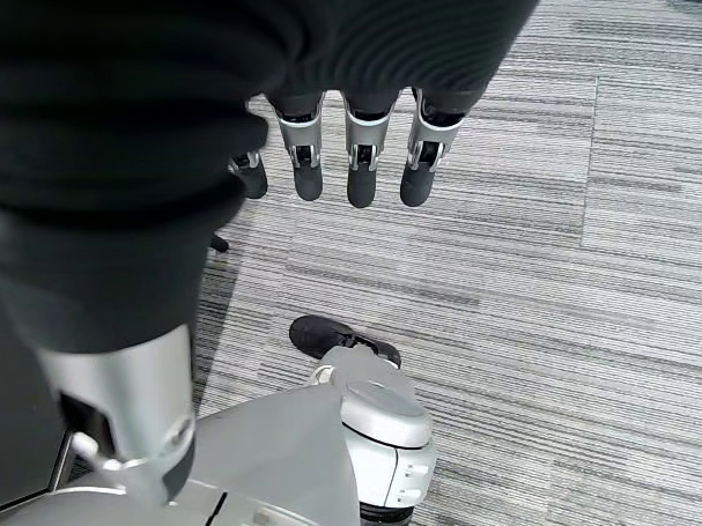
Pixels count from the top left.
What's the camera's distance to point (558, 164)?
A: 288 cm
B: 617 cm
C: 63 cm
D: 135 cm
C: 63 cm
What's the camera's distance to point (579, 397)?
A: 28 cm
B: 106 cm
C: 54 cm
C: 54 cm
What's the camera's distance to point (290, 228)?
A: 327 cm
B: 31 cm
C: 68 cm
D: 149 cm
C: 68 cm
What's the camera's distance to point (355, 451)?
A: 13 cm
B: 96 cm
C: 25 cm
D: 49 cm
C: 25 cm
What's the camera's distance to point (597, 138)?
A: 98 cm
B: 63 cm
B: 63 cm
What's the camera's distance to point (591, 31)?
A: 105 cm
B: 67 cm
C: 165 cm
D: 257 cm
B: 67 cm
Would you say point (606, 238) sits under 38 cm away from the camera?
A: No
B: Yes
A: No
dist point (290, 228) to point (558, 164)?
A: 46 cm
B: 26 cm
A: 46 cm
